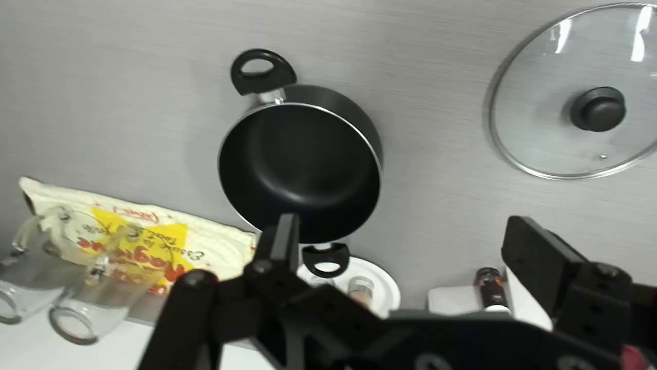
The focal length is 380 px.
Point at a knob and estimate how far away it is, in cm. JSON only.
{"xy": [598, 109], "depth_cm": 47.8}
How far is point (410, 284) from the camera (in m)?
0.783
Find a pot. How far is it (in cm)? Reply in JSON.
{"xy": [300, 161], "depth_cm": 64.9}
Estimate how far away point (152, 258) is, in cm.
83.7
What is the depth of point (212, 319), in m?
0.097
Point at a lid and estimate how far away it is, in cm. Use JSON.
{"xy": [573, 109], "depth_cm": 50.9}
